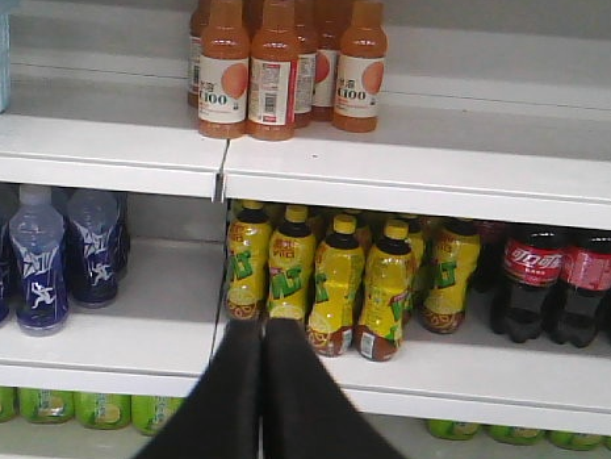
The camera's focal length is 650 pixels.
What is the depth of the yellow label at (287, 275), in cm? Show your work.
True span ~ 5.7 cm
Opposite edges: (269, 274), (310, 278)
Span in the image = sqrt((310 - 269)**2 + (278 - 274)**2) = 41 px
Depth = focal length * true span / span in the image = 650 * 5.7 / 41 = 90.4 cm
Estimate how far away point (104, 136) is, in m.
0.826
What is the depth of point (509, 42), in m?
1.011
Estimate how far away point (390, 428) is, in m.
1.152
